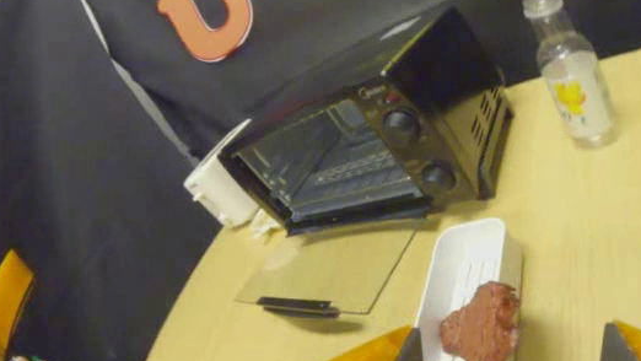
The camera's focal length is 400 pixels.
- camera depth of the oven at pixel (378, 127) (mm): 401
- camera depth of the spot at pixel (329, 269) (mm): 537
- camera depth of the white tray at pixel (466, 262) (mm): 351
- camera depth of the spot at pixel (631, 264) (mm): 233
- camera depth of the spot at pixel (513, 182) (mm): 422
